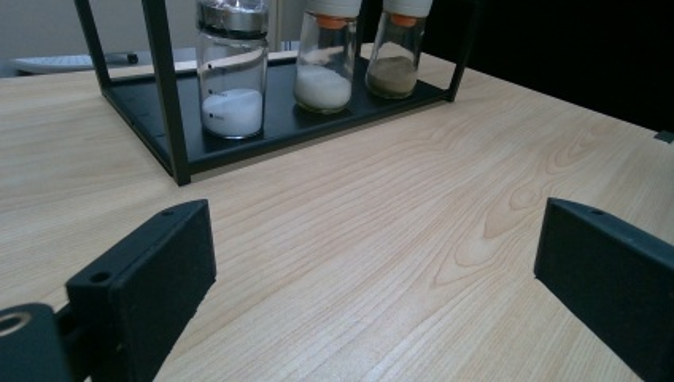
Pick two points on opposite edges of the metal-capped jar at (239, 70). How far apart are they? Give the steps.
True span ≈ 5.6 cm
Edges: (197, 70), (266, 70)
Span in the image = 266 - 197 = 69 px
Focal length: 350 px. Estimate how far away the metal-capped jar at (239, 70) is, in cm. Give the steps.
Depth = focal length × true span / span in the image = 350 × 5.6 / 69 = 28.4 cm
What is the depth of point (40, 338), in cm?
5.0
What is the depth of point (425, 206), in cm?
28.0
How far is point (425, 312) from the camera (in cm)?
19.5
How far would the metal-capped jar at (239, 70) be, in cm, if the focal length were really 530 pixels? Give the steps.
Depth = focal length × true span / span in the image = 530 × 5.6 / 69 = 43.0 cm
